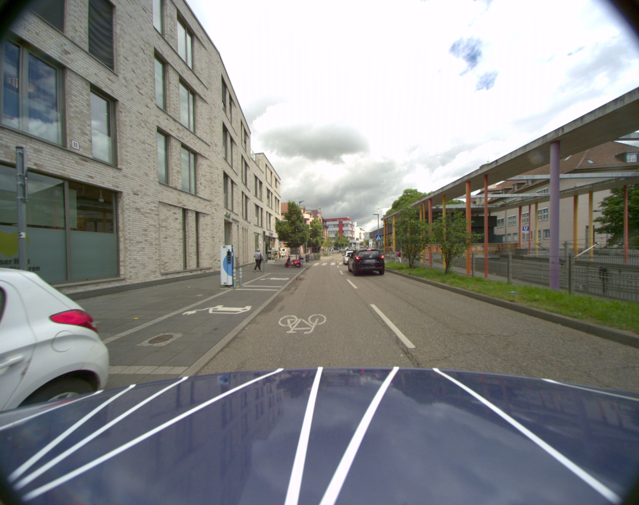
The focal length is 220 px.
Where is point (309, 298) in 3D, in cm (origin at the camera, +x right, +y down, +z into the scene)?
(-41, 157, 808)

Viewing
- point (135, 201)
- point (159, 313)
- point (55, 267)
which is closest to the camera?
point (159, 313)

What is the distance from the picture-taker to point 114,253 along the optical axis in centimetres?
831

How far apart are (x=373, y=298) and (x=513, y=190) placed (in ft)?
188

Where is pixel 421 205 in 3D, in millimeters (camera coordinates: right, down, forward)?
(10613, -5197, 23679)

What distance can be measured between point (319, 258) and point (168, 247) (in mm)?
26835

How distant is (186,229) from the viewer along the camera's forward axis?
11840 mm

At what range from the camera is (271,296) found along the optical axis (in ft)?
27.9

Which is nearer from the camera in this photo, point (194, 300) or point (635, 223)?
point (194, 300)

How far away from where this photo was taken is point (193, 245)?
12.2 m

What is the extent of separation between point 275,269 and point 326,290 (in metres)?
10.5

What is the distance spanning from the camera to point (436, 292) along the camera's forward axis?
8.54 metres

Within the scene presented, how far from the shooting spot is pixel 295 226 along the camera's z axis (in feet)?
70.4

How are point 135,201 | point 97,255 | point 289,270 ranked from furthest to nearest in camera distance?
1. point 289,270
2. point 135,201
3. point 97,255

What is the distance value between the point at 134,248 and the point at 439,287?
12.1 m

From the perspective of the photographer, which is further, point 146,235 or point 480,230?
point 480,230

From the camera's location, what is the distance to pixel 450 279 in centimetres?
984

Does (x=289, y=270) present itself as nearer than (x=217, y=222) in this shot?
No

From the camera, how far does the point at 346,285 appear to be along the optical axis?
37.5 feet

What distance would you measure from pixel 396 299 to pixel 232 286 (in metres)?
6.58

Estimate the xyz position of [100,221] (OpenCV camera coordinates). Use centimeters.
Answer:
(-990, -152, 1010)

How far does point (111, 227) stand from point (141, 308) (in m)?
4.04

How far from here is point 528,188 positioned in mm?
40383
